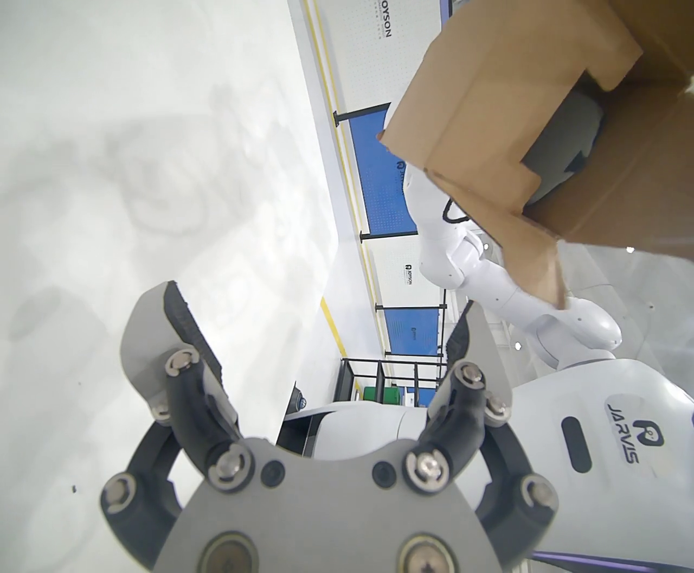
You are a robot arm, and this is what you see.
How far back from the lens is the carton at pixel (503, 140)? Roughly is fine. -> about 10 cm
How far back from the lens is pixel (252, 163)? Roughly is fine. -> about 33 cm
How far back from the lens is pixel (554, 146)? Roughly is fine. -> about 11 cm
